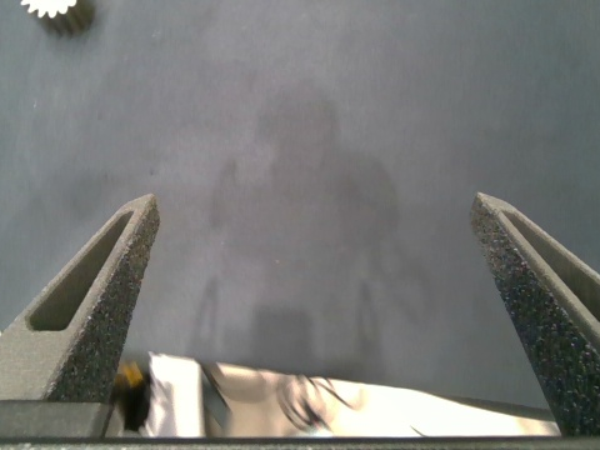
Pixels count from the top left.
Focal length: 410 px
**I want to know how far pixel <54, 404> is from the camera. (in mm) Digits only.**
60

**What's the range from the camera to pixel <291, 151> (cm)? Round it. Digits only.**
29

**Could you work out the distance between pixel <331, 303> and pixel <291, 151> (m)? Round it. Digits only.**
0.11

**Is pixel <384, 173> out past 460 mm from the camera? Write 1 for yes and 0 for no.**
0

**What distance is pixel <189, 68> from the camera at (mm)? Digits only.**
298

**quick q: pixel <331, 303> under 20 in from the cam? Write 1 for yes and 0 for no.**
1

